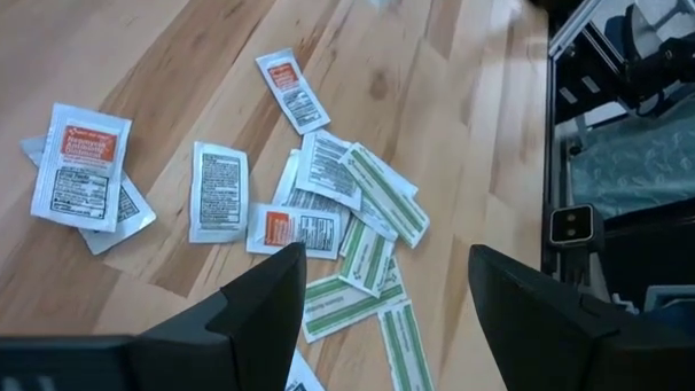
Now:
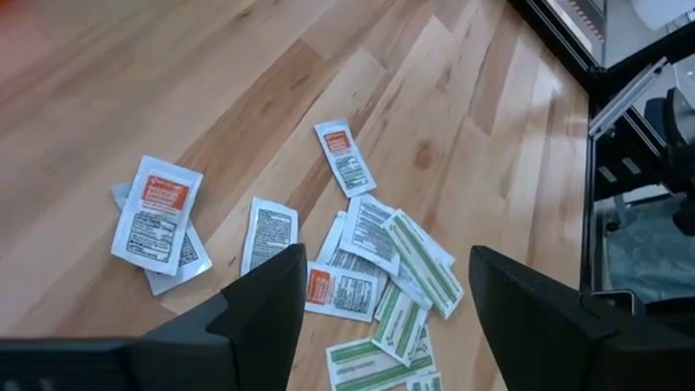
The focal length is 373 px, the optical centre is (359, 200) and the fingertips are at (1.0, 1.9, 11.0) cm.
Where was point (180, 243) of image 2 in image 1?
[116, 197]
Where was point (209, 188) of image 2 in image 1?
[141, 135]
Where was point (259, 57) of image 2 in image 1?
out of view
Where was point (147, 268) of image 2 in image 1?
[80, 227]
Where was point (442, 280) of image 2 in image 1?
[406, 211]
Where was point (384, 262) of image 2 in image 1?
[345, 197]
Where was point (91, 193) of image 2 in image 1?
out of view
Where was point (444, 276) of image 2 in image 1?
[408, 207]
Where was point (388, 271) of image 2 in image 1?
[349, 206]
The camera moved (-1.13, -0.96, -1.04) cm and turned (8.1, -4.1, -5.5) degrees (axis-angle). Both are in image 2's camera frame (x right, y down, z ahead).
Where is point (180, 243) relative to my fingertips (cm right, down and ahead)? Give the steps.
In image 1: (116, 197)
Lens distortion: small
Corrected for the turn = (116, 197) rotated by (-8.1, 4.1, 5.5) degrees = (150, 228)
Shift in x = 150 - 180 = -30 px
Pixels from centre = 150 - 359 = -209 px
Depth = (focal length × move right - pixels from centre × move ahead) / shift = (373 × (-1.13) - (-209) × (-1.04)) / (-30) = (-421.49 - 217.36) / (-30) = -638.85 / (-30) = 21.3 cm
Right of the camera = (x - centre x) × depth / focal length = (180 - 359) × 21.3 / 373 = -10.2 cm
Down from the camera = (y - centre y) × depth / focal length = (243 - 200) × 21.3 / 373 = 2.5 cm
From the fingertips = (right, down, depth) - fingertips = (-10.2, 2.5, 21.3) - (1.0, 1.9, 11.0) = (-11.2, 0.6, 10.3) cm
Between the fingers? no
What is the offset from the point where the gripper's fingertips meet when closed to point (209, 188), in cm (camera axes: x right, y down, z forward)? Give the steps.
In image 1: (141, 135)
Lens distortion: small
Corrected for the turn = (141, 135) rotated by (-8.1, 4.1, 5.5) degrees = (183, 172)
Shift in x = 183 - 209 = -26 px
Pixels from centre = 183 - 359 = -176 px
Depth = (focal length × move right - pixels from centre × move ahead) / shift = (373 × (-1.13) - (-176) × (-1.04)) / (-26) = (-421.49 - 183.04) / (-26) = -604.53 / (-26) = 23.3 cm
Right of the camera = (x - centre x) × depth / focal length = (209 - 359) × 23.3 / 373 = -9.4 cm
Down from the camera = (y - centre y) × depth / focal length = (188 - 200) × 23.3 / 373 = -0.7 cm
From the fingertips = (right, down, depth) - fingertips = (-9.4, -0.7, 23.3) - (1.0, 1.9, 11.0) = (-10.4, -2.6, 12.3) cm
Between the fingers? no
